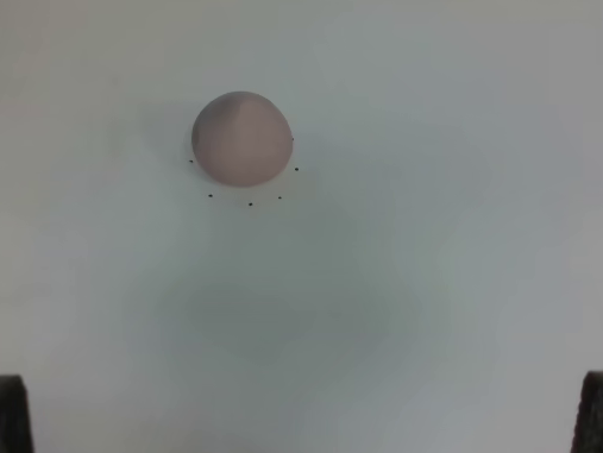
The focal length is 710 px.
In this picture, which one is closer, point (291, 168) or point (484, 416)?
point (484, 416)

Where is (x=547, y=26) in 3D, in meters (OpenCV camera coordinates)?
(0.203, -0.165, 0.611)

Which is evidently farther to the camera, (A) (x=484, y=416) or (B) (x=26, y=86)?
(B) (x=26, y=86)

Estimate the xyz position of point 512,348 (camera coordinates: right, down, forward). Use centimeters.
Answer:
(11.6, 6.8, 40.2)

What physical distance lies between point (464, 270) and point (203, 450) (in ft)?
0.618

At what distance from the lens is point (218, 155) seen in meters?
0.462

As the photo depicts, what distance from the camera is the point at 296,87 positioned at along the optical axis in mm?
551

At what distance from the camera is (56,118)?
1.708 feet

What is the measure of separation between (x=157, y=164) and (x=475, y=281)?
0.734ft

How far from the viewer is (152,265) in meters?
0.432

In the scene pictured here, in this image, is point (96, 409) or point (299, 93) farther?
point (299, 93)

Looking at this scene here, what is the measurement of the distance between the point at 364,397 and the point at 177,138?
23.4 centimetres

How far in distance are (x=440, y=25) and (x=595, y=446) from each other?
1.769ft

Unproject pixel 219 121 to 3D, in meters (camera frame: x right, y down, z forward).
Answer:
(-0.053, -0.067, 0.460)

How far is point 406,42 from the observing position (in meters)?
0.593

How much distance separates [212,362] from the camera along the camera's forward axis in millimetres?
391

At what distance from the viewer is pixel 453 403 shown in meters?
0.379

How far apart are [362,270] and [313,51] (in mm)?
224

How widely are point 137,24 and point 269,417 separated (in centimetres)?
37.5

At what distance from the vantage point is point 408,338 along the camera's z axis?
1.330ft

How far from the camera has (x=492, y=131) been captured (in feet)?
1.710
